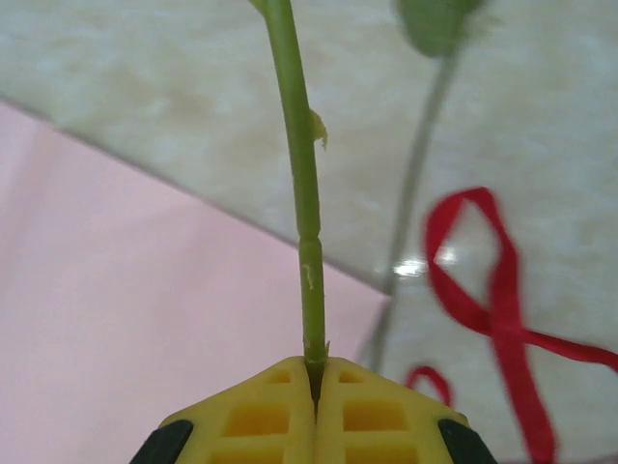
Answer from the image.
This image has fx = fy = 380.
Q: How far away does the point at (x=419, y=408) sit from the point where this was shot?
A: Roughly 6.7 cm.
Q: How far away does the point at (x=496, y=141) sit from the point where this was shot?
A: Roughly 23.9 cm.
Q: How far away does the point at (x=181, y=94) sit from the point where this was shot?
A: Roughly 26.2 cm.
